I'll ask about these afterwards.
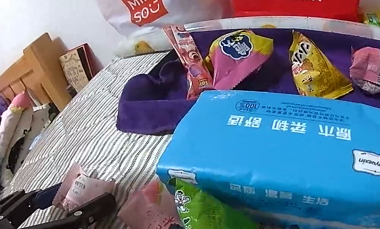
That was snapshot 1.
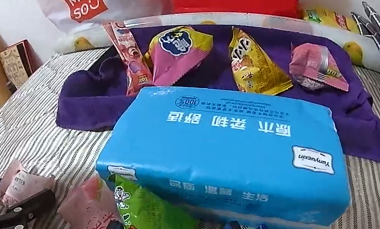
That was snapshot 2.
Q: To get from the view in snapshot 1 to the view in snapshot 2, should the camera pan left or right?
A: right
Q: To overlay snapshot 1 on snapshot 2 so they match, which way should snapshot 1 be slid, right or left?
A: left
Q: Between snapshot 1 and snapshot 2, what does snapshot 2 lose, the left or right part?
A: left
